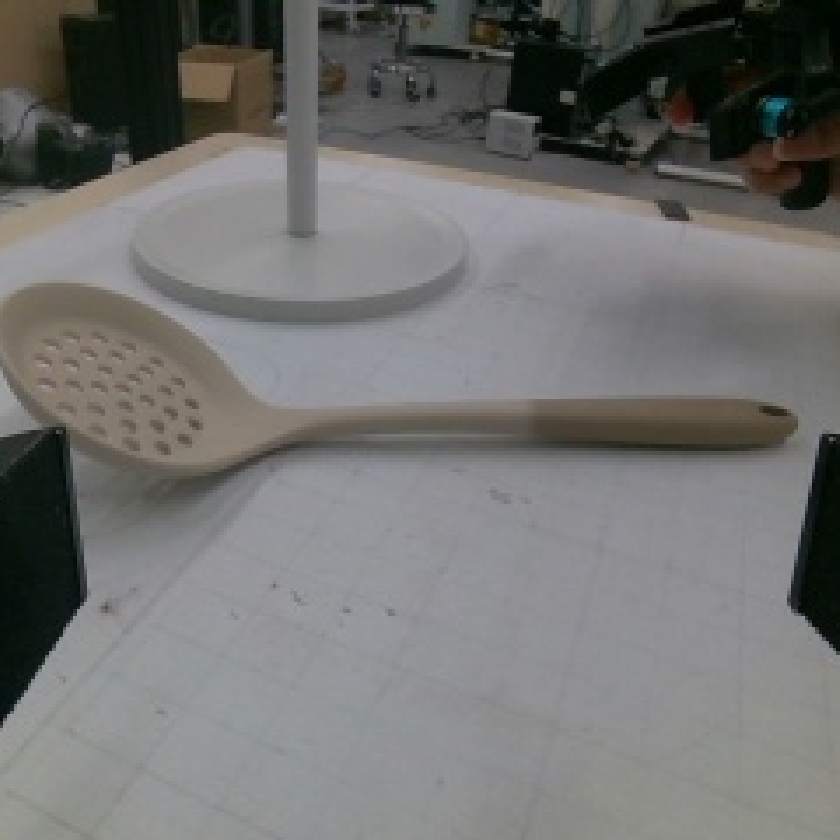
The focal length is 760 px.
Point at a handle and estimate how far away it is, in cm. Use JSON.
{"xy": [656, 421], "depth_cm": 31.7}
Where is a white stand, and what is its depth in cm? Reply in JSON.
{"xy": [239, 257], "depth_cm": 44.5}
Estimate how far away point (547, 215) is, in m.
0.574
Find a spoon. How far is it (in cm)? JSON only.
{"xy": [117, 376], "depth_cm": 29.6}
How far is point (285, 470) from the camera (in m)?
0.297
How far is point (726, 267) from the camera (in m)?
0.507
